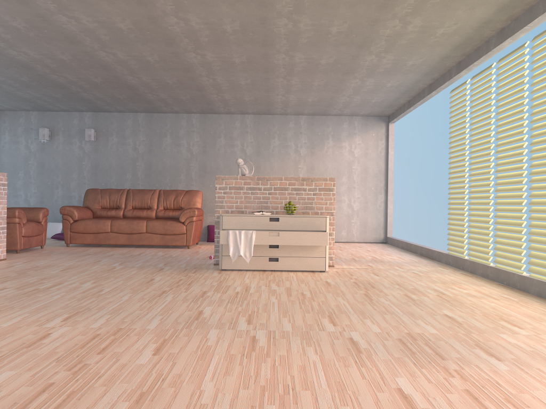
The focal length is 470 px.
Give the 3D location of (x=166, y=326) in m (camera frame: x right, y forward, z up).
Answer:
(-0.62, 2.77, -0.72)

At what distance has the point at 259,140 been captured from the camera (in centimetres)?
921

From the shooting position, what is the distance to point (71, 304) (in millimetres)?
3334

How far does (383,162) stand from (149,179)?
4.56 m

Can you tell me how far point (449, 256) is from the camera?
5875 millimetres

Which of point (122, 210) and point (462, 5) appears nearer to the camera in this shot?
point (462, 5)

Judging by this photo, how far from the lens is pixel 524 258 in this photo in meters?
4.22

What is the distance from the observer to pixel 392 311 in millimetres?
3257

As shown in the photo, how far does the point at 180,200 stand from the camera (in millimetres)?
8173

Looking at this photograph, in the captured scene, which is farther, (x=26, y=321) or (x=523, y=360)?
(x=26, y=321)

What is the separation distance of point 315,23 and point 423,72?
219 cm

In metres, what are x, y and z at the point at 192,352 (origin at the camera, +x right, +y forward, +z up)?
(-0.39, 2.30, -0.72)

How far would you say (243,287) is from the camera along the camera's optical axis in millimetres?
4097

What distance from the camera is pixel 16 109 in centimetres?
910

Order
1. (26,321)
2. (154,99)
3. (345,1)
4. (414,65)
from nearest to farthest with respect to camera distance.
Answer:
(26,321) → (345,1) → (414,65) → (154,99)

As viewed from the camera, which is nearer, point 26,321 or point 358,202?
point 26,321

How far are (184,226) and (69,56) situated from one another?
2969 millimetres

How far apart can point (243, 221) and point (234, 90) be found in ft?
9.62

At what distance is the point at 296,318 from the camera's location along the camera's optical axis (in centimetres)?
302

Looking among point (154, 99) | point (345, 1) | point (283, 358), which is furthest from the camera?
point (154, 99)

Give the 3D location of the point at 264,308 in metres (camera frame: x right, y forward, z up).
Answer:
(-0.06, 3.31, -0.73)

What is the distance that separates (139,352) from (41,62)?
4.98 meters

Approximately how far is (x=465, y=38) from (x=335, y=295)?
3.05 m
